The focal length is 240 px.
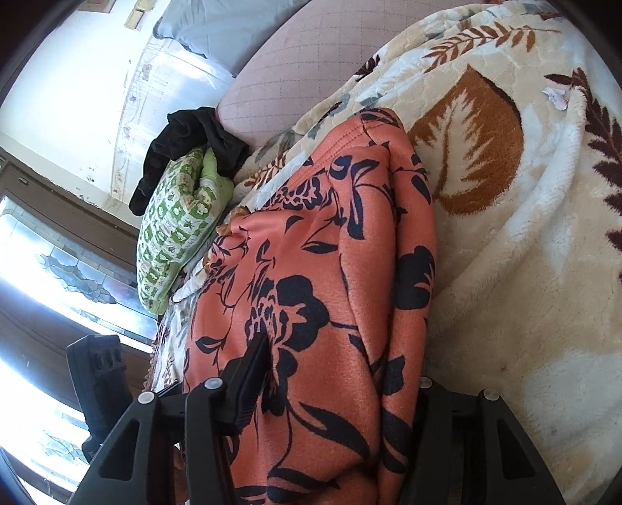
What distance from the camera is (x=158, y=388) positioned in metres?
0.475

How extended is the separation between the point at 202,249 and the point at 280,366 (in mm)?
523

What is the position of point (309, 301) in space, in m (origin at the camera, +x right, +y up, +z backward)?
(-0.002, -0.011, -0.094)

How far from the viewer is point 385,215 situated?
93mm

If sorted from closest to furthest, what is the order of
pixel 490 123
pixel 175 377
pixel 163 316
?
pixel 490 123 < pixel 175 377 < pixel 163 316

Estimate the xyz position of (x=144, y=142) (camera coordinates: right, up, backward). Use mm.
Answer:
(-694, 534, -675)

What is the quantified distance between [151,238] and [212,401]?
22.02 inches

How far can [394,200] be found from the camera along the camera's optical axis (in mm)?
102

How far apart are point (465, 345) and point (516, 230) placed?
0.055 metres

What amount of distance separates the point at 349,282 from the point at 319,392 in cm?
4.1

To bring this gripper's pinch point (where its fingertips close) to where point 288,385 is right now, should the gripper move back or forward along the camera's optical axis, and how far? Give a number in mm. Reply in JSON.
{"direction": "back", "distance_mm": 50}

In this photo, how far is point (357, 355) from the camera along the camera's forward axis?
7.6 centimetres

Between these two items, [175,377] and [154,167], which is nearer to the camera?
[175,377]

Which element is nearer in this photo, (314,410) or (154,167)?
(314,410)

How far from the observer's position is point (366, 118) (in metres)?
0.129

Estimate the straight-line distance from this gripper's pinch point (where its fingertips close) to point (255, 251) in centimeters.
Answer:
9.8

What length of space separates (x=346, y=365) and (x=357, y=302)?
22 mm

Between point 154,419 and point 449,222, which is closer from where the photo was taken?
point 154,419

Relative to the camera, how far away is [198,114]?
420 mm

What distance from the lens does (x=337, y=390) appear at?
0.072 metres

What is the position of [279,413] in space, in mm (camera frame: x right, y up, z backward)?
(-14, -53, -79)

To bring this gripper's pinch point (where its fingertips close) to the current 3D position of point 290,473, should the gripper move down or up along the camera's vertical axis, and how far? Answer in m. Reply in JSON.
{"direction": "down", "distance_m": 0.030}

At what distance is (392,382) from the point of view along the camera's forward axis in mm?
70

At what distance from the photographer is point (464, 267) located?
98 millimetres

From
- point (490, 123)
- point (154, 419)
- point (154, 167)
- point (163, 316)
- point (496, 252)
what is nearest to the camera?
point (154, 419)

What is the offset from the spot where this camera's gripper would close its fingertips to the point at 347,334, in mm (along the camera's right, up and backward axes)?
(10, 16, 49)

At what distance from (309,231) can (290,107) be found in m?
0.345
